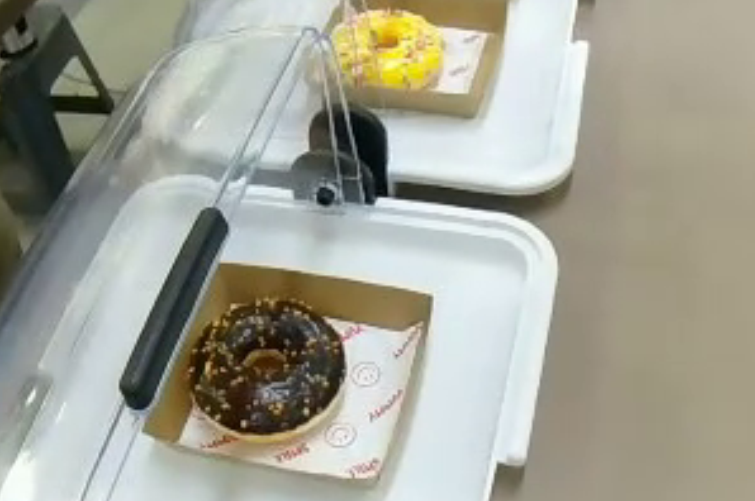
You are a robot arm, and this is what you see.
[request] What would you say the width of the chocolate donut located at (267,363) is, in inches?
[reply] ~3.6in
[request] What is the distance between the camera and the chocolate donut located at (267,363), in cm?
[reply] ~53.7cm
